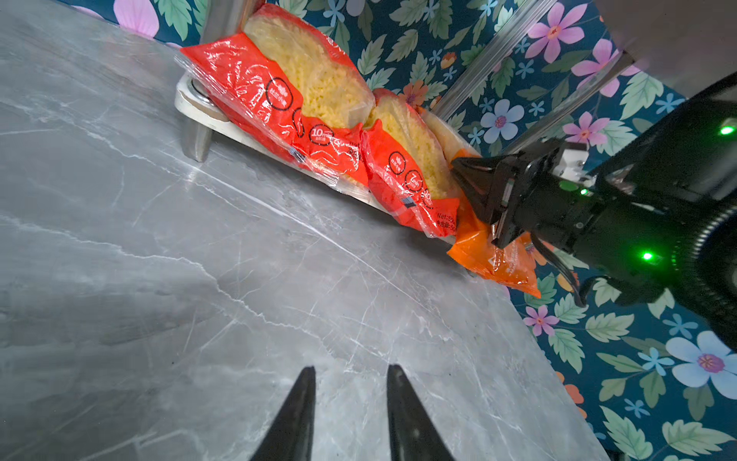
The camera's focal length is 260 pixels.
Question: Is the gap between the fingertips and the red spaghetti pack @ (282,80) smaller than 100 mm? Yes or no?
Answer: no

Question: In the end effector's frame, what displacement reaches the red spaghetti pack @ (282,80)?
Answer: left 53 mm / up 97 mm / forward 167 mm

